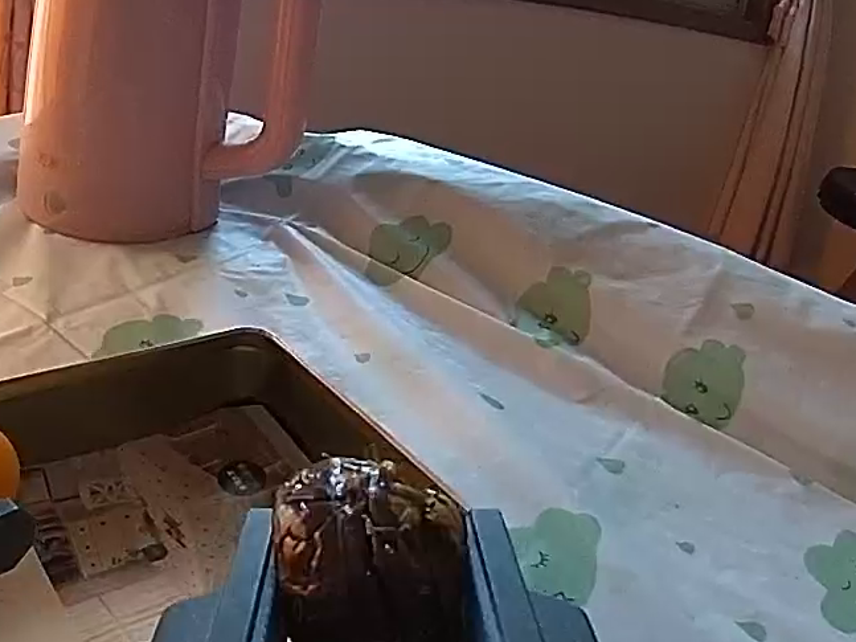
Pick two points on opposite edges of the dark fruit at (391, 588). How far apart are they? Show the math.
Real size ≈ 2.3 cm
Endpoints: (280, 586), (466, 590)
Size in pixels = √((466 − 280)² + (590 − 586)²) = 186 px
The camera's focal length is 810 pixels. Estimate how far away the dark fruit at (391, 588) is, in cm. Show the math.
Depth = focal length × real size ÷ size in pixels = 810 × 2.3 ÷ 186 = 10.0 cm
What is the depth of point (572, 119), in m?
1.77
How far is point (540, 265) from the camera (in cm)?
45.0
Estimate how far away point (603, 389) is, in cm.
39.4
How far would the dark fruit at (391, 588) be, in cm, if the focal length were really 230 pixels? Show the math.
Depth = focal length × real size ÷ size in pixels = 230 × 2.3 ÷ 186 = 2.8 cm
